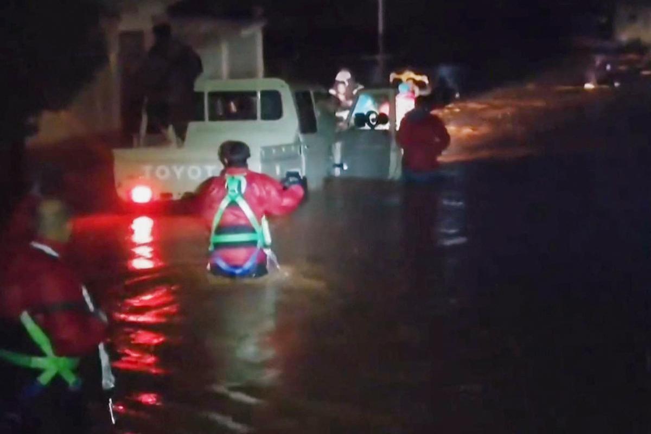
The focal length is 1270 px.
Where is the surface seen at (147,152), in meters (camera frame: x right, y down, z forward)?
(-1.96, -0.72, 14.08)

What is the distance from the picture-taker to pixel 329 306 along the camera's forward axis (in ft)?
33.8

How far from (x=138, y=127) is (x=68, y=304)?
51.8 feet

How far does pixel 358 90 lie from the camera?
19.2 metres

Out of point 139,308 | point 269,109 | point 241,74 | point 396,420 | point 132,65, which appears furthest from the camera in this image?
point 241,74

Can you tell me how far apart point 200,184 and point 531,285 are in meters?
4.46

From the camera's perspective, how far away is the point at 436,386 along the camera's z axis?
312 inches

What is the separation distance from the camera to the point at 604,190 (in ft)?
57.8

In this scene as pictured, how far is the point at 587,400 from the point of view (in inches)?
299

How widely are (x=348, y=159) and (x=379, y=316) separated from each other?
27.1ft

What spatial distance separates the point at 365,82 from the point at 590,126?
8.68 m

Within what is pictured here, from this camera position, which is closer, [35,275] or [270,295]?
[35,275]

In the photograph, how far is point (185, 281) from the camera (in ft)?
37.6

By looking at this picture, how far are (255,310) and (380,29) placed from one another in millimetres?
31838

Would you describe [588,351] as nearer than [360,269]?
Yes

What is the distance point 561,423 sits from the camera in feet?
23.5

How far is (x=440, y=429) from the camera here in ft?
23.3

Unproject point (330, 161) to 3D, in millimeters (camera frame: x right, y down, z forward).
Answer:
(71, -770, 17641)

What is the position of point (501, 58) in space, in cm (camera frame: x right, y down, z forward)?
(865, -777, 6256)

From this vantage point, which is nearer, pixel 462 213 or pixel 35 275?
pixel 35 275

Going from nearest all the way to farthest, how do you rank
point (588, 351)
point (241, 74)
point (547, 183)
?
point (588, 351) → point (547, 183) → point (241, 74)

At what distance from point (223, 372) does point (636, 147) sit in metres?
17.9

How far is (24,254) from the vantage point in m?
5.40
